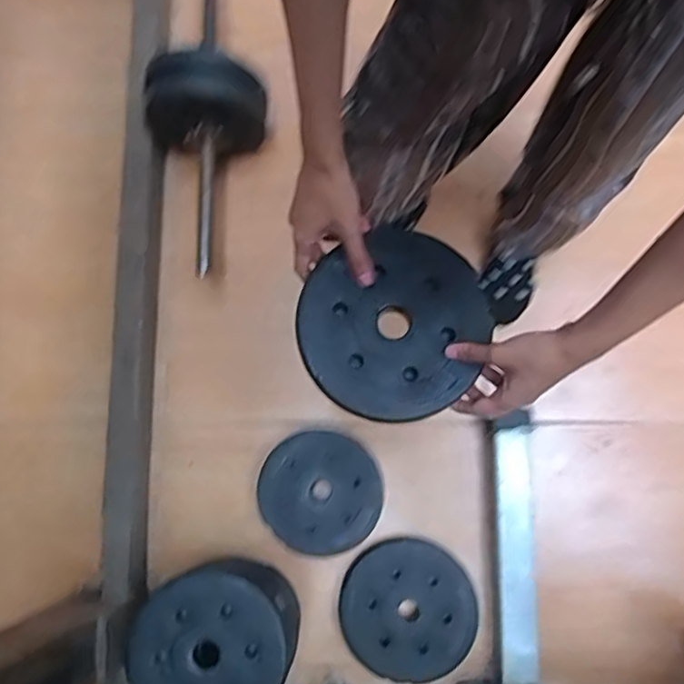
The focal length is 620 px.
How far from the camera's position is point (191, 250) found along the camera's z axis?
970mm

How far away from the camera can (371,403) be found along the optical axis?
21.46 inches

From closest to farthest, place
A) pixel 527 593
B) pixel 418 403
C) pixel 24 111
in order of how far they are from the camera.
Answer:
pixel 418 403 → pixel 527 593 → pixel 24 111

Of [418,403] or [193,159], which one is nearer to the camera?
[418,403]

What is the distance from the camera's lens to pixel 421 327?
0.557m

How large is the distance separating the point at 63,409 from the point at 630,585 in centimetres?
90.9

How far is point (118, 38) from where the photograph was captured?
1102 millimetres

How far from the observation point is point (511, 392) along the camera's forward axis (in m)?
0.508

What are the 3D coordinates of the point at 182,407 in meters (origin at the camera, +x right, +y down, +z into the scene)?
(-0.247, 0.102, 0.948)

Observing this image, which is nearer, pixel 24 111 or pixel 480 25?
pixel 480 25

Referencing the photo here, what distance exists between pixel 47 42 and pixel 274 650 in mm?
1078

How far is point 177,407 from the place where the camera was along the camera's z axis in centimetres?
94.8

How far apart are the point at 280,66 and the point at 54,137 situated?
416 millimetres

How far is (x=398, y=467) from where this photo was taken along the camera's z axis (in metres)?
0.947

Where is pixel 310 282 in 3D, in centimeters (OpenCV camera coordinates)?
(-2.9, -5.3, 56.5)

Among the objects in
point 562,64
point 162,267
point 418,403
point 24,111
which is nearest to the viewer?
point 418,403

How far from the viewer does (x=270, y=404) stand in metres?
0.953

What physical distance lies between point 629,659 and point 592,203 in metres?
0.637

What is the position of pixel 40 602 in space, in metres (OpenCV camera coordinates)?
(-0.448, 0.388, 0.898)

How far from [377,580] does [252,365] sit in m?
0.374

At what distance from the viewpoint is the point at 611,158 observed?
616 mm

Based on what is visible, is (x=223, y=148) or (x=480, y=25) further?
(x=223, y=148)

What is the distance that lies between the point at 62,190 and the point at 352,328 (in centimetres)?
74.0
